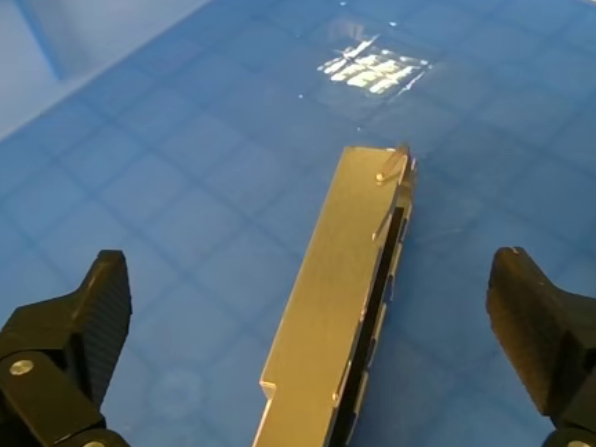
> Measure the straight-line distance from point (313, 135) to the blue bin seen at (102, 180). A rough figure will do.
approx 4 inches
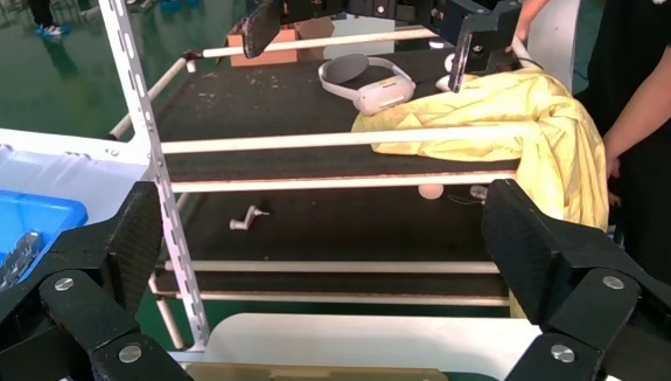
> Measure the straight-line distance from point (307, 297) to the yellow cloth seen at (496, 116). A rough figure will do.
approx 27 inches
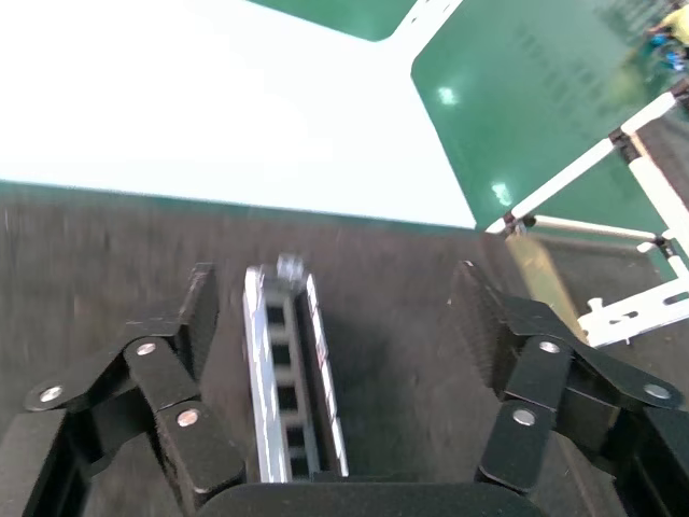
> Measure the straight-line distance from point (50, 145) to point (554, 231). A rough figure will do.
approx 50 inches
